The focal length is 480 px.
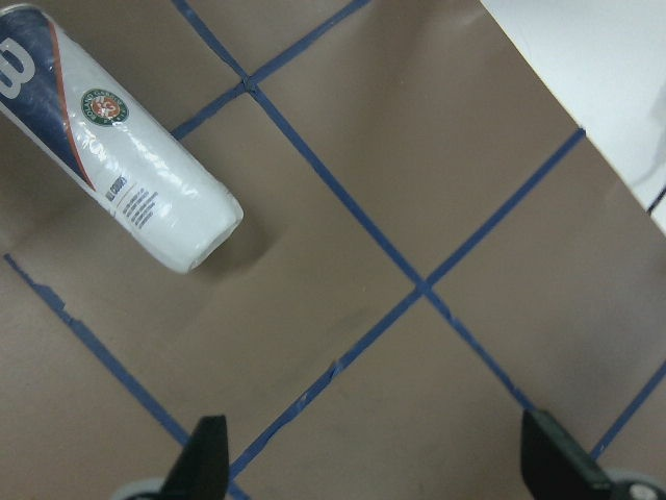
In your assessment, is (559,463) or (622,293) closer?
(559,463)

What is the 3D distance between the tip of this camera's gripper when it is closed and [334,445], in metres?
0.28

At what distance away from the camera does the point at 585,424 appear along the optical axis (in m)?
0.46

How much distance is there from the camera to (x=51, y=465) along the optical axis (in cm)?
37.2

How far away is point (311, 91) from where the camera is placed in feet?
1.43

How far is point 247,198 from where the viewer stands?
41.8cm

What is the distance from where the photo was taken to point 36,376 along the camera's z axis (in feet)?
1.23

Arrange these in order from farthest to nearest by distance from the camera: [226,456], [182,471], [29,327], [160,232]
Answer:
[29,327]
[160,232]
[226,456]
[182,471]

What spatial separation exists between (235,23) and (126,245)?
0.710 ft

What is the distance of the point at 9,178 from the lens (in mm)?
382

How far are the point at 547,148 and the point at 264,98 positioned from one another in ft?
0.93

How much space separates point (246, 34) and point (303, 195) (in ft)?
0.50

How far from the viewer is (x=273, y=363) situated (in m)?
0.41

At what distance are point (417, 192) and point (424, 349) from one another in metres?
0.14

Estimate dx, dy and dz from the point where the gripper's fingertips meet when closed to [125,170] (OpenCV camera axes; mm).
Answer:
(-158, -113, 172)

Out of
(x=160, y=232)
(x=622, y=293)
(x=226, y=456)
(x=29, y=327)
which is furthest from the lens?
(x=622, y=293)

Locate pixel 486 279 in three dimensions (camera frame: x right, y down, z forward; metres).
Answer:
(0.140, 0.031, 0.456)

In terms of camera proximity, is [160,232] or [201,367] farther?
[201,367]

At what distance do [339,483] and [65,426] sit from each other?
8.97 inches

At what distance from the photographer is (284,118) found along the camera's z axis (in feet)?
1.41

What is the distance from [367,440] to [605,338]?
257 mm

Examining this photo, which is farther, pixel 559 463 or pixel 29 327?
pixel 29 327

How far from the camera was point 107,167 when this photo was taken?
33.0cm

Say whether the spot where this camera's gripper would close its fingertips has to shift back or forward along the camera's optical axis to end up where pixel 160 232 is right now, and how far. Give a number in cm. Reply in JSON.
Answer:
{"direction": "forward", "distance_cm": 17.9}

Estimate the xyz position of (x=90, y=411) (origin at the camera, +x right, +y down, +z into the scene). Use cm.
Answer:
(-19.7, 13.1, 38.0)

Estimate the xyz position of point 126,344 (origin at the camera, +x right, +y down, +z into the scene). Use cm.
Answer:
(-17.2, 7.9, 38.9)

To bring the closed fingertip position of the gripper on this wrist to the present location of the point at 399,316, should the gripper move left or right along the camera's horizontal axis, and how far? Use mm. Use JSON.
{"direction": "right", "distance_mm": 43}
